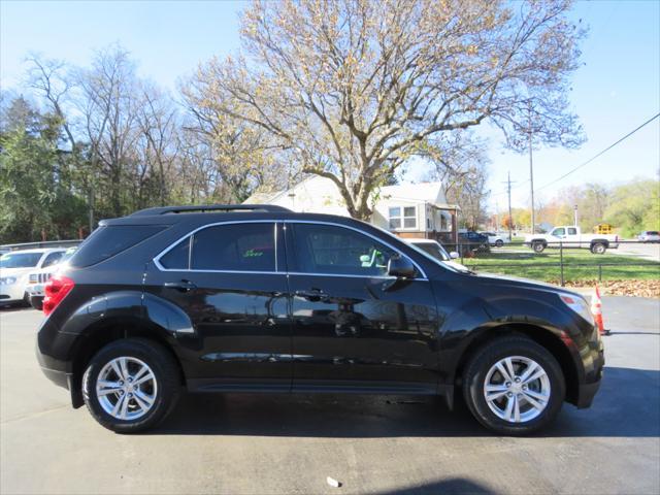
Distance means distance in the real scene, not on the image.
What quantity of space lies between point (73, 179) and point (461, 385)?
44149mm

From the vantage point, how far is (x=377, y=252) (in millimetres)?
4039

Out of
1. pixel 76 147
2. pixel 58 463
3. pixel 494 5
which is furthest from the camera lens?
pixel 76 147

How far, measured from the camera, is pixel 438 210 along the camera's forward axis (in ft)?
116

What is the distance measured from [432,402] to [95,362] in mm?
3187

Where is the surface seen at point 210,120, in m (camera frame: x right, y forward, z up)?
(-6.75, 26.27, 7.22)

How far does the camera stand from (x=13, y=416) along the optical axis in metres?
4.52

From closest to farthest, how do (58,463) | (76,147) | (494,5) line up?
(58,463)
(494,5)
(76,147)

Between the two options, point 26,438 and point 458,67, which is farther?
point 458,67

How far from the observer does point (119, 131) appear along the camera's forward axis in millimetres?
44938

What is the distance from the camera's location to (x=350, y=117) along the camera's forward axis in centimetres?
1789

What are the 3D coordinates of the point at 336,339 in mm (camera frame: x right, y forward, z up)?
(55, 3791, -755)

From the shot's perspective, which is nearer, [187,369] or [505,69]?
[187,369]

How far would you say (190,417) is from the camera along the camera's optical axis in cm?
437

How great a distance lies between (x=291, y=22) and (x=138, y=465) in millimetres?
16396

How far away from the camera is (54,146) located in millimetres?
36781

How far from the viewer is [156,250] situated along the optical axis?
13.3 feet

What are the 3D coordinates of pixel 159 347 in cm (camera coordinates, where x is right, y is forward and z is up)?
(-146, 396, -85)

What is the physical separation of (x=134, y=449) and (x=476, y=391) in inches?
111

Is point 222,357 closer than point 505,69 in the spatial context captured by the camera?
Yes

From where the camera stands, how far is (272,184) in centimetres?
2162

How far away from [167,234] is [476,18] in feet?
50.7

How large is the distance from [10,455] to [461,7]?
1700 cm
